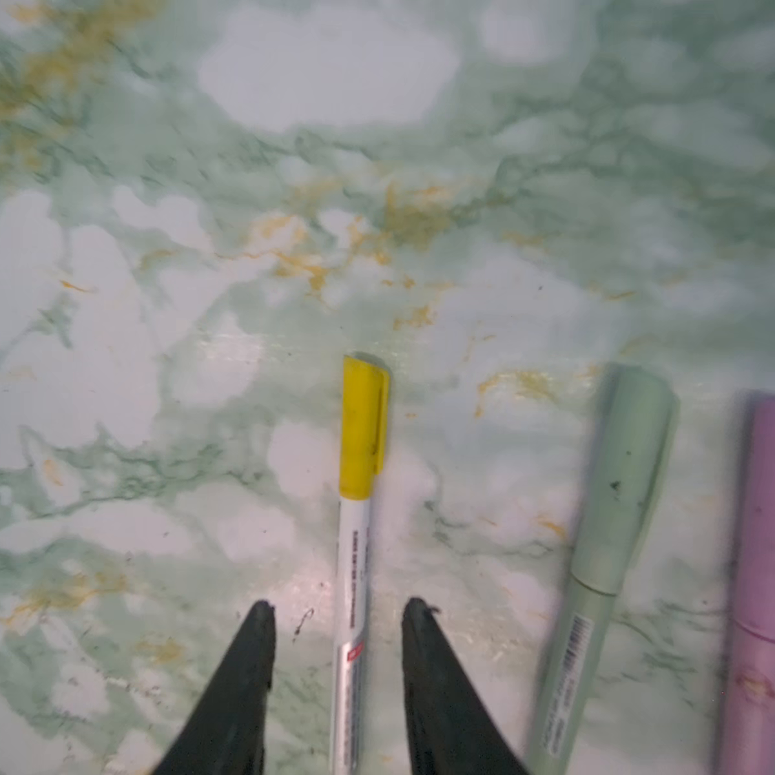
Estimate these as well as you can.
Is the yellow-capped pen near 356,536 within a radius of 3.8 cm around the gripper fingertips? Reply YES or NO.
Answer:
NO.
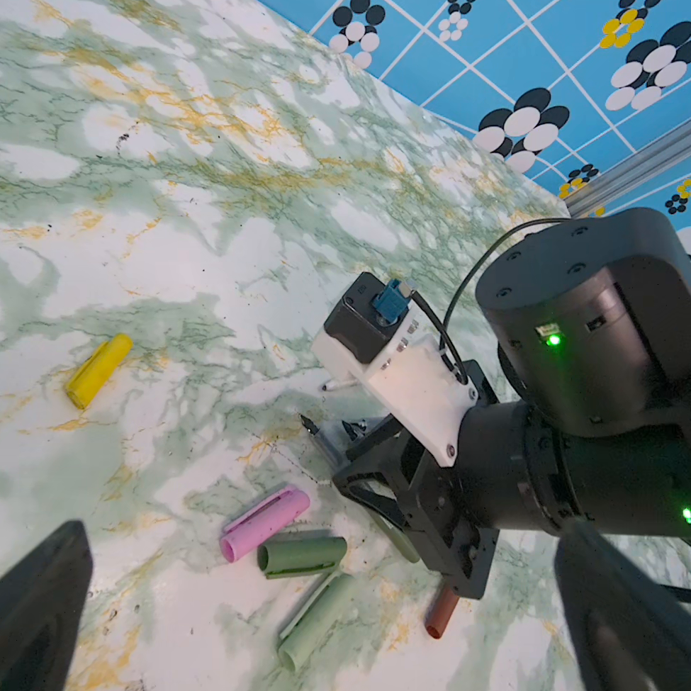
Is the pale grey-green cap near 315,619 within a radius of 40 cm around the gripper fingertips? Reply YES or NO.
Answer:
YES.
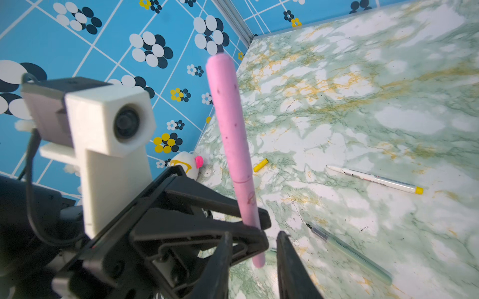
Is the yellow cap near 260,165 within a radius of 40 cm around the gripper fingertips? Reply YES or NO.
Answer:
YES.
